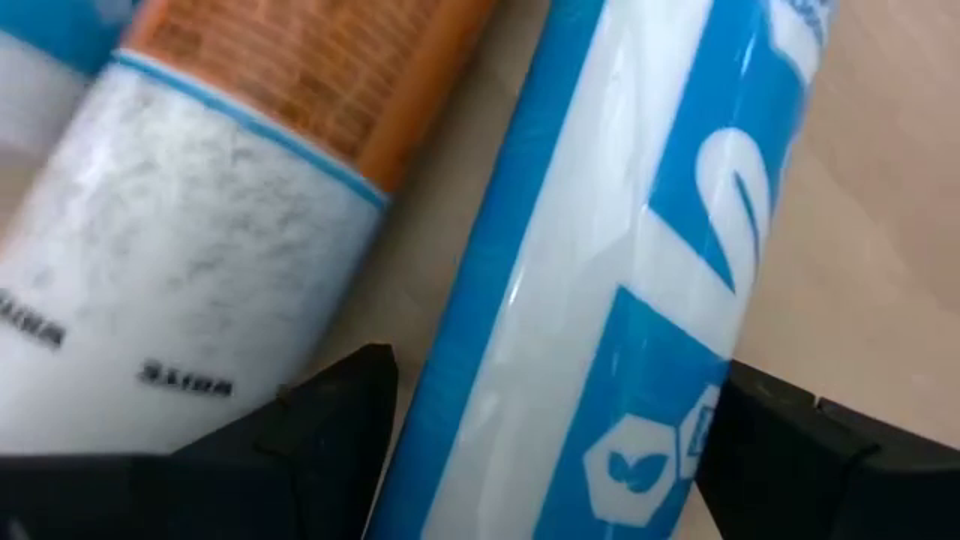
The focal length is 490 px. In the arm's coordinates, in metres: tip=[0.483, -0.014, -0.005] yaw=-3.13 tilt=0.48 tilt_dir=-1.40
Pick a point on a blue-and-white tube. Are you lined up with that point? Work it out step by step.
Blue-and-white tube: at (551, 447)
Spot straight below the gripper: (530, 355)
Gap right in the picture ~ 0.002 m
Gap up in the picture ~ -0.009 m
Picture right, in the arm's axes = (cos(yaw), sin(yaw)) = (cos(-3.13), sin(-3.13)) = (-1.000, -0.012)
Picture up, in the arm's axes = (-sin(yaw), cos(yaw)) = (0.012, -1.000)
Move = gap right * picture right + gap up * picture up = 0.002 * (-1.000, -0.012) + (-0.009) * (0.012, -1.000) = (-0.002, 0.009) m
Target = tip + move = (0.483, -0.014) + (-0.002, 0.009) = (0.481, -0.005) m
Length of the move = sqrt((-0.002)**2 + 0.009**2) = 0.009 m
Lined up (within 0.02 m)? 0.009 < 0.02, so yes
